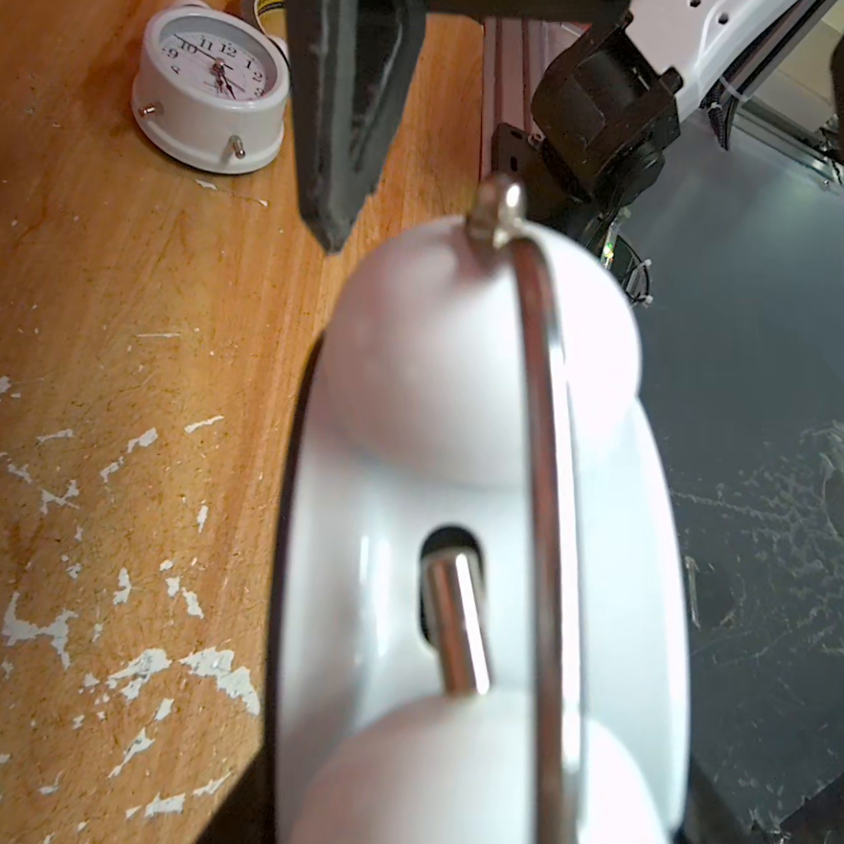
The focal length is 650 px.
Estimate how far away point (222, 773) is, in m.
0.262
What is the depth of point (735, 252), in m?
0.622
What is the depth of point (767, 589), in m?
0.441
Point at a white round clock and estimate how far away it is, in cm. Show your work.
Pixel: (210, 91)
Endpoints: (197, 167), (226, 14)
Apparent span = sqrt((226 - 197)^2 + (167 - 14)^2) = 156 px
Actual span ≈ 9.4 cm
Distance = focal length * actual span / apparent span = 650 * 9.4 / 156 = 39.2 cm
